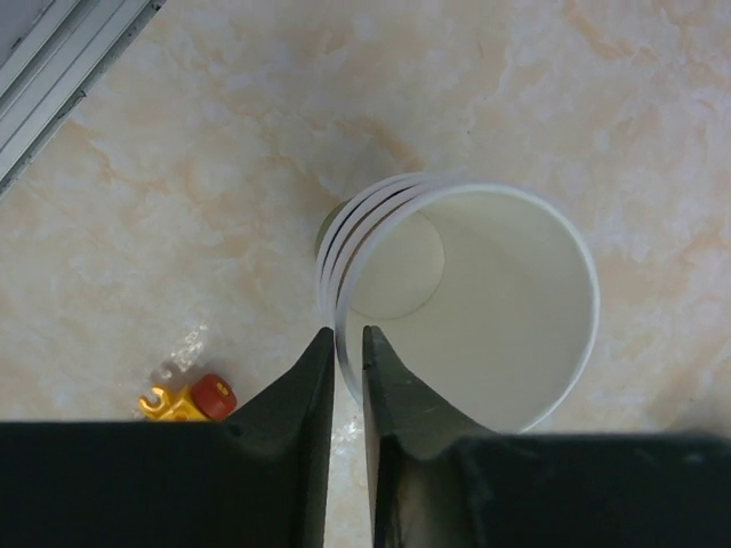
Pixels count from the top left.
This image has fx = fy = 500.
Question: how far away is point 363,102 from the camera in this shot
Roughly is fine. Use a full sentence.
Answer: Along the camera's viewing axis, point 363,102 is 12 inches out.

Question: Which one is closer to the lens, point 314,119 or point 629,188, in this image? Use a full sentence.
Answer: Of point 314,119 and point 629,188, the shallower in depth is point 314,119.

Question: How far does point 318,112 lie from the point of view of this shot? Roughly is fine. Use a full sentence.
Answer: The range from the camera to point 318,112 is 11 inches.

